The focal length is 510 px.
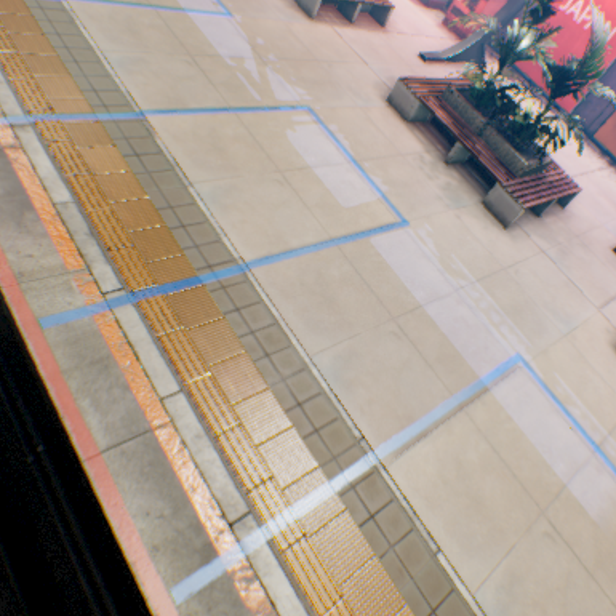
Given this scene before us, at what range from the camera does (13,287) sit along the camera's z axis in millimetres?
5486

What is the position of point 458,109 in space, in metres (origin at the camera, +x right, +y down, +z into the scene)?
(3.22, -4.22, 10.39)

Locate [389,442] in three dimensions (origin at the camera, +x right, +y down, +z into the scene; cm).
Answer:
(96, 153, 586)

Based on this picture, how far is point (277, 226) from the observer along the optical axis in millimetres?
7329

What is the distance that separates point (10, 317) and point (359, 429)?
12.5ft

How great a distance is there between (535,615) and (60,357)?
544 cm

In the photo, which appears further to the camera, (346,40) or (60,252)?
(346,40)

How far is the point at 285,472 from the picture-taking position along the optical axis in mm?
5272

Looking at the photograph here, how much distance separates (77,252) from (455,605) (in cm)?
544

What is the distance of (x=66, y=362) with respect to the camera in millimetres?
5214

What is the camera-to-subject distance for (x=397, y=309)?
7.19 meters

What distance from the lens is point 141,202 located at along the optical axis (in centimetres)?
673

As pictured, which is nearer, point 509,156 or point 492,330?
point 492,330

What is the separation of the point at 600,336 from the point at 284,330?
5.95 m

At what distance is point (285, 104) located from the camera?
367 inches

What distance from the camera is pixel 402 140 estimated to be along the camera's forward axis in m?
10.2

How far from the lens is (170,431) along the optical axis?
516 centimetres

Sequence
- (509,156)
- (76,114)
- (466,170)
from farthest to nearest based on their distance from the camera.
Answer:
(466,170), (509,156), (76,114)

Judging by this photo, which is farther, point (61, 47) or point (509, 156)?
point (509, 156)

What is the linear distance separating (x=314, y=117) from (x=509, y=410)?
6194mm

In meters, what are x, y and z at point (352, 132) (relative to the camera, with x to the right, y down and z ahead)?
(0.89, -3.39, 9.64)

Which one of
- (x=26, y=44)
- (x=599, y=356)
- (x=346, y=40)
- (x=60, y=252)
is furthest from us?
(x=346, y=40)

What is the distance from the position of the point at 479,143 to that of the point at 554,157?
4026 millimetres
